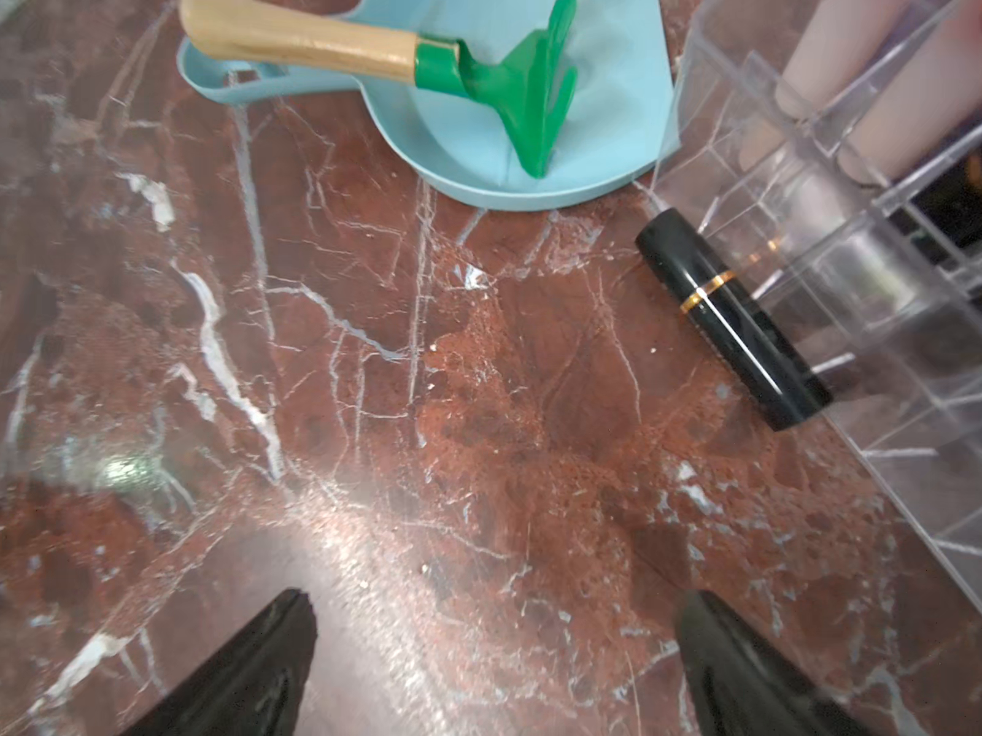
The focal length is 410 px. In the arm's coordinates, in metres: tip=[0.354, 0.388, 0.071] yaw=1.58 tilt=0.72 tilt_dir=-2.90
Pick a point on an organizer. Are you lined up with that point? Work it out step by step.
Organizer: pixel (971, 510)
Going straight down, the gripper lands at: (527, 559)
Gap right in the picture: about 0.139 m
Gap up in the picture: about 0.020 m
Picture right, in the arm's axes = (cos(yaw), sin(yaw)) = (cos(1.58), sin(1.58)) = (-0.009, 1.000)
Picture up, in the arm's axes = (-sin(yaw), cos(yaw)) = (-1.000, -0.009)
Move = gap right * picture right + gap up * picture up = 0.139 * (-0.009, 1.000) + 0.020 * (-1.000, -0.009) = (-0.021, 0.139) m
Target = tip + move = (0.354, 0.388) + (-0.021, 0.139) = (0.333, 0.527) m
Length of the move = sqrt((-0.021)^2 + 0.139^2) = 0.141 m
Lined up (within 0.02 m)? 0.141 >= 0.02, so no
